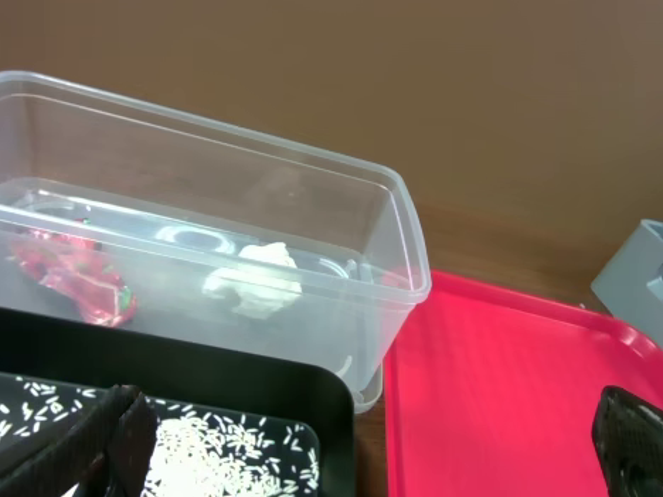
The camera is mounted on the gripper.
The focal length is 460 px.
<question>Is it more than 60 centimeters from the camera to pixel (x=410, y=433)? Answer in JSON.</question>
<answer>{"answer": false}</answer>
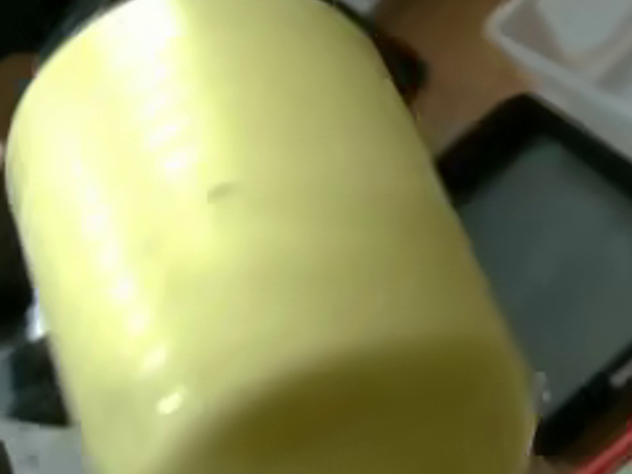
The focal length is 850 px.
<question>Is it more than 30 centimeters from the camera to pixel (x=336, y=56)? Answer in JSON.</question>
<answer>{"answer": false}</answer>
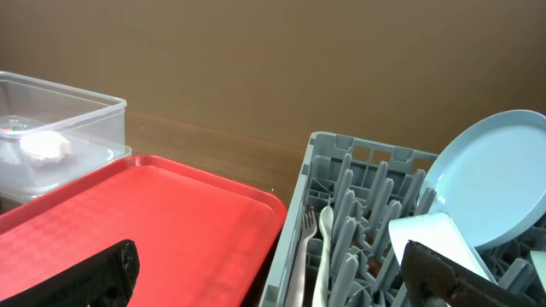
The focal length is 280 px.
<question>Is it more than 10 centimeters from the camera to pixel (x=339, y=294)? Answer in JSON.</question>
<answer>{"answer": true}</answer>
